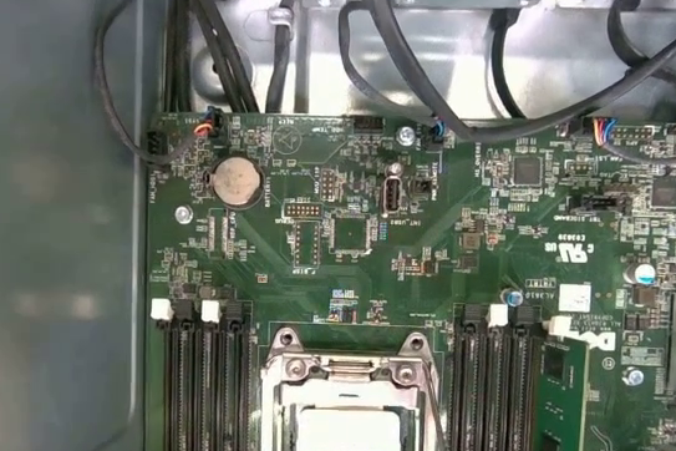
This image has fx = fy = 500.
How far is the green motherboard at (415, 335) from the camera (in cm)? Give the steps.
Physical size ~ 22.3 cm
Endpoints: (148, 329), (669, 342)
Size in the image = sqrt((669 - 148)**2 + (342 - 329)**2) = 521 px
Distance = focal length * physical size / size in the image = 500 * 22.3 / 521 = 21.4 cm
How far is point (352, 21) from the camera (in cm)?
22.1
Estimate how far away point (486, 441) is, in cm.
20.9
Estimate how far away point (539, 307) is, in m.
0.209
